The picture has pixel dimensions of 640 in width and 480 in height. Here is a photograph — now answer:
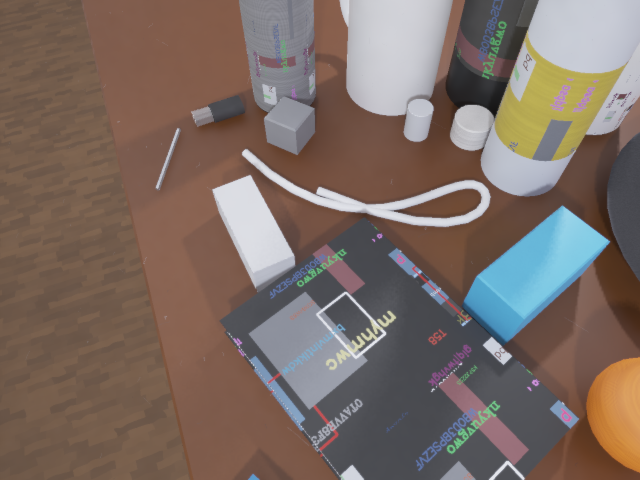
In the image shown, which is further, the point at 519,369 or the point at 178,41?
the point at 178,41

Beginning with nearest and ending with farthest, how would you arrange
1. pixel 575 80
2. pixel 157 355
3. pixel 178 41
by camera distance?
pixel 575 80 → pixel 178 41 → pixel 157 355

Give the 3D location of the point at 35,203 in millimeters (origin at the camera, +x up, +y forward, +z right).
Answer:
(91, 1300, -711)

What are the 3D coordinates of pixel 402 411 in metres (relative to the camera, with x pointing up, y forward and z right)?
(-0.095, 0.289, 0.046)

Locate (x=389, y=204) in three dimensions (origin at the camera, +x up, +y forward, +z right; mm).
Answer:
(26, 381, 51)

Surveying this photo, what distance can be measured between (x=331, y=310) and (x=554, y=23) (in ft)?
0.674

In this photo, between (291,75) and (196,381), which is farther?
(291,75)

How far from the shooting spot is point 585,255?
312mm

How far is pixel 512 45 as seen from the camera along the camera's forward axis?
1.219ft

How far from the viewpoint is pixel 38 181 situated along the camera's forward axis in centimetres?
133.8

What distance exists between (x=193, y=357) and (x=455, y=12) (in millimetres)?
409

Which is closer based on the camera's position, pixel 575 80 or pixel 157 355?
pixel 575 80

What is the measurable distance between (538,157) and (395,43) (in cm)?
13.0

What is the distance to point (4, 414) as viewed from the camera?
1025mm

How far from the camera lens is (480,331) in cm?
31.3

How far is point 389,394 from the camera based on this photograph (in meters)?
0.294

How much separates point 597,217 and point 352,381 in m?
0.223

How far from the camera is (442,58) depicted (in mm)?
475

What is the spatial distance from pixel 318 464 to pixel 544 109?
252 millimetres

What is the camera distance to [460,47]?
40.6 cm

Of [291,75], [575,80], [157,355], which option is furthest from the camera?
[157,355]

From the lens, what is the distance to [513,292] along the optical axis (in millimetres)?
300

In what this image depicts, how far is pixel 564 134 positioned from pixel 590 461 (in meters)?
0.197
